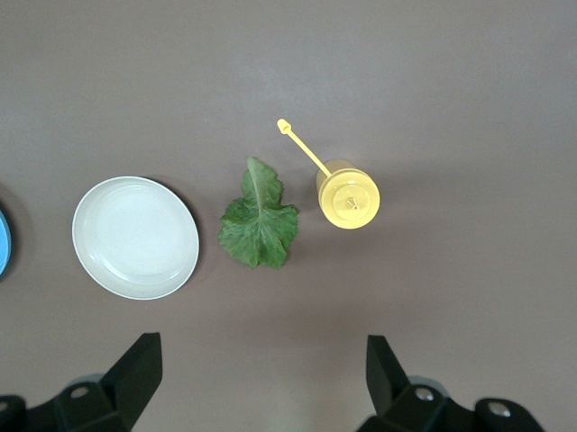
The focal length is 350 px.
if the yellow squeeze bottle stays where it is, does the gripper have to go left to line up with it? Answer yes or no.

no

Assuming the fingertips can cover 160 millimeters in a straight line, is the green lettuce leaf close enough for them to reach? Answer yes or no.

no

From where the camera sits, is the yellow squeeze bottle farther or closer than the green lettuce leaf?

closer

